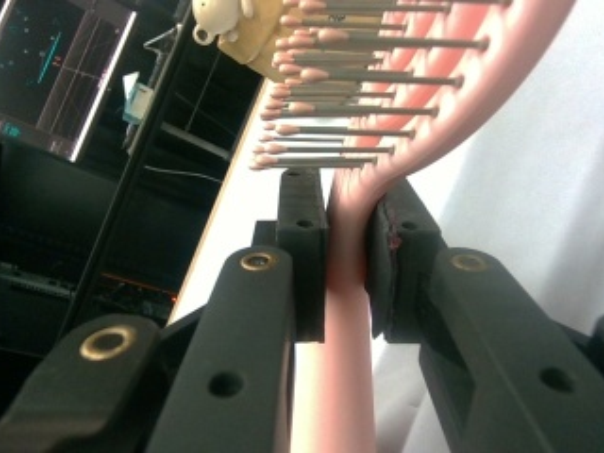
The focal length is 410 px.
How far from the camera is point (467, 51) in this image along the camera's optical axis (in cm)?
6.9

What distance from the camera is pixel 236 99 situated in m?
1.731

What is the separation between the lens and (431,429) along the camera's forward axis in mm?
119

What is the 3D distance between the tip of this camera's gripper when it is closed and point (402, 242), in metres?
0.026

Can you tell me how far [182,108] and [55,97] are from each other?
430 millimetres

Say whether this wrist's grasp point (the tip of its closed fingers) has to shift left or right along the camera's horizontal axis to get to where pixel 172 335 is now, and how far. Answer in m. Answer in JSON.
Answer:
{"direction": "left", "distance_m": 0.032}

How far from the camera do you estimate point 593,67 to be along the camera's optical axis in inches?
4.66

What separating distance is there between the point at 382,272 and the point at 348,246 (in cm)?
1.4

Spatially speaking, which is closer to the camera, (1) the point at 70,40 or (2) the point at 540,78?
(2) the point at 540,78

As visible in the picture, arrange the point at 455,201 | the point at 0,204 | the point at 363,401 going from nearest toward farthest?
the point at 363,401, the point at 455,201, the point at 0,204

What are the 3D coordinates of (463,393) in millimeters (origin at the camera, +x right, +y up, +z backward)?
(29, -30, -71)

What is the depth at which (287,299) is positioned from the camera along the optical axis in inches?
2.78

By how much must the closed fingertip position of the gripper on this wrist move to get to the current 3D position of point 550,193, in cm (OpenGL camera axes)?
(6.3, 0.5, -0.9)

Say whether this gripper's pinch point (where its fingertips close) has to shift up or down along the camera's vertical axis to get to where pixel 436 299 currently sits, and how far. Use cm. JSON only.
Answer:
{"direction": "down", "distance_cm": 1.8}

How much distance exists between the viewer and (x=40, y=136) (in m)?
1.464

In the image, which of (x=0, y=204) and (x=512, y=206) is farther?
(x=0, y=204)

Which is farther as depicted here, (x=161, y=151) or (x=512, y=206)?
(x=161, y=151)

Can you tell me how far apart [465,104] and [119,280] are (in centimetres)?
189.9

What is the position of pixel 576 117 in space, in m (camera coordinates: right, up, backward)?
(0.082, 0.032, -0.117)

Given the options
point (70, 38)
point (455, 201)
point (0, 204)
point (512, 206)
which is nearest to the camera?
point (512, 206)

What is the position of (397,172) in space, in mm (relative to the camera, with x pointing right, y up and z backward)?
(21, 12, -88)

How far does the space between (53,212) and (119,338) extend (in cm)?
185.3

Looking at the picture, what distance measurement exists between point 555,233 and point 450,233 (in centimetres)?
3.8

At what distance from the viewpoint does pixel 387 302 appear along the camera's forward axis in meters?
0.088

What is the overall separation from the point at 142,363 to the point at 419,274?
5.5 cm

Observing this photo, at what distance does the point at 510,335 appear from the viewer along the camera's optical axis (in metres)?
0.059

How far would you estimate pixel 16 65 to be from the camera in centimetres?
140.1
